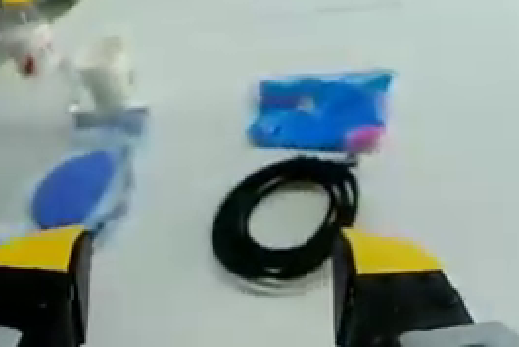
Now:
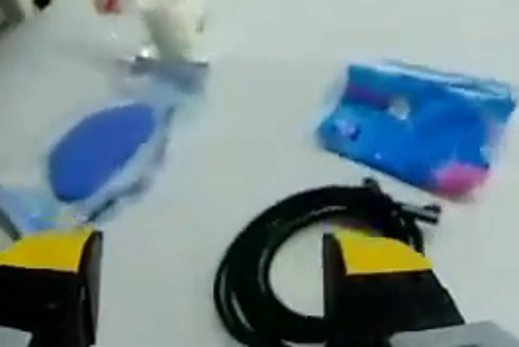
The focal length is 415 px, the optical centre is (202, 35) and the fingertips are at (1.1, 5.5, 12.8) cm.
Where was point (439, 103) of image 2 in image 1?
[335, 93]
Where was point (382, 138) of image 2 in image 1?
[299, 127]
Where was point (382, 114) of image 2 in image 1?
[294, 111]
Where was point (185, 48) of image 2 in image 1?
[122, 98]
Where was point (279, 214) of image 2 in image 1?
[241, 192]
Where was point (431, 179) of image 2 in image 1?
[343, 141]
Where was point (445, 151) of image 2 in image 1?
[348, 123]
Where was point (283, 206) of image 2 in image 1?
[243, 186]
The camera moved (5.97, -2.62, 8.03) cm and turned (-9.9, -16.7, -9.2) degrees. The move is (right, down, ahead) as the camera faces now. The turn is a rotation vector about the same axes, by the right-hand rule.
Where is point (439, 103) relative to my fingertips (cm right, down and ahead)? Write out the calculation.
Same point in image 1: (335, 93)
Lens distortion: too large to triangulate
Depth: about 24.6 cm
Right of the camera: about 16.0 cm
Down from the camera: about 4.7 cm
Offset = (right, down, depth) - fingertips = (16.0, 4.7, 24.6) - (1.1, 5.5, 12.8) = (14.9, -0.8, 11.8) cm
Between the fingers? no
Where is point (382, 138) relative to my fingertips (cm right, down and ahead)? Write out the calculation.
Same point in image 1: (299, 127)
Lens distortion: too large to triangulate
Depth: about 25.7 cm
Right of the camera: about 12.2 cm
Down from the camera: about 7.0 cm
Offset = (right, down, depth) - fingertips = (12.2, 7.0, 25.7) - (1.1, 5.5, 12.8) = (11.1, 1.5, 12.9) cm
Between the fingers? no
